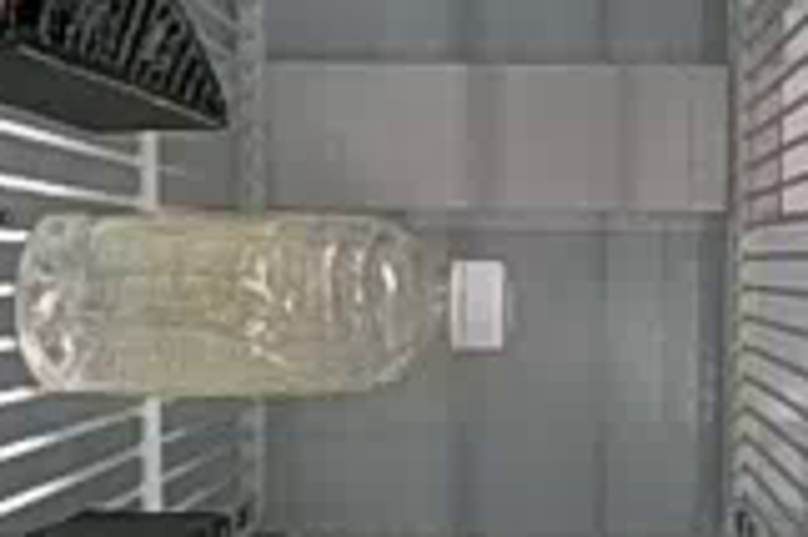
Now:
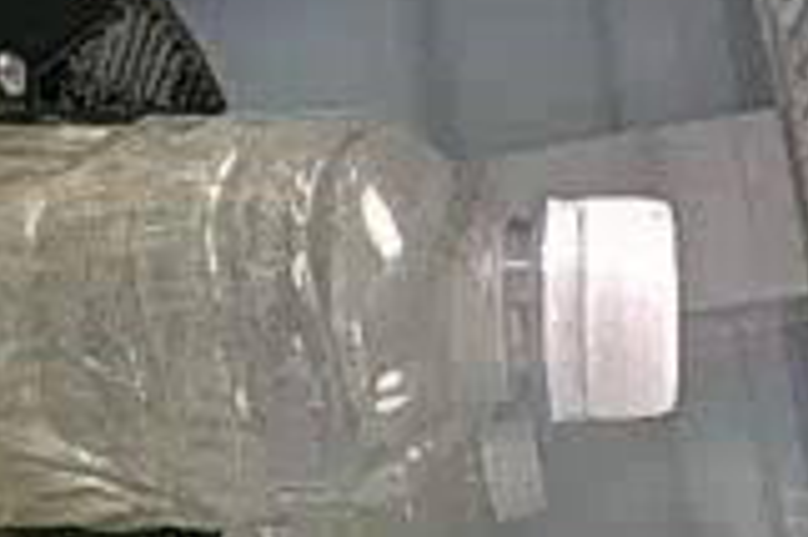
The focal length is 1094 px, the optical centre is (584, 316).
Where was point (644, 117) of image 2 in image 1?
[627, 53]
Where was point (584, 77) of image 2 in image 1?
[587, 14]
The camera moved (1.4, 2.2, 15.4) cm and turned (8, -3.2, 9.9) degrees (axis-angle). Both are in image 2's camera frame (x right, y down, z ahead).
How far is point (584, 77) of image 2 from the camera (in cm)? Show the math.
Match in image 1: (587, 14)
Lens distortion: small
With the camera's turn undone = (587, 14) rotated by (-8, 3.2, -9.9) degrees = (609, 171)
Parallax in y = 171 − 77 = 94 px
Pixels from centre = 171 − 316 = -145 px
Depth = (focal length × move down − pixels from centre × move ahead) / parallax = (1094 × 2.2 − (-145) × 15.4) / 94 = (2406.8 − (-2233)) / 94 = 4639.8 / 94 = 49.4 cm
